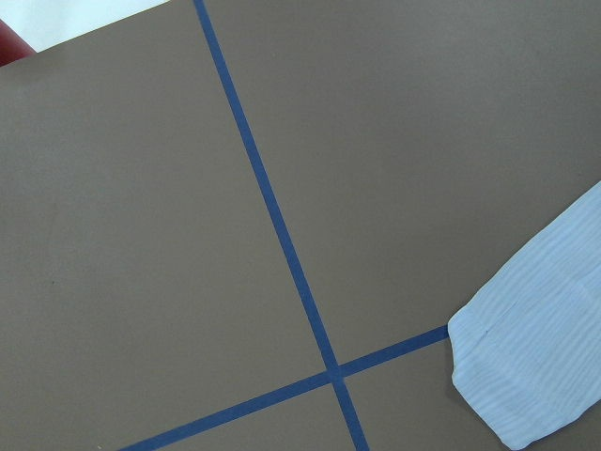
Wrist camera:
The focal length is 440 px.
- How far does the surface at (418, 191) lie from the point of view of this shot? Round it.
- 15 inches.
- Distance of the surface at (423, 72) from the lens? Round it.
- 16 inches.
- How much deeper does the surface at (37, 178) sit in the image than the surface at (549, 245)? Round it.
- 2 inches.
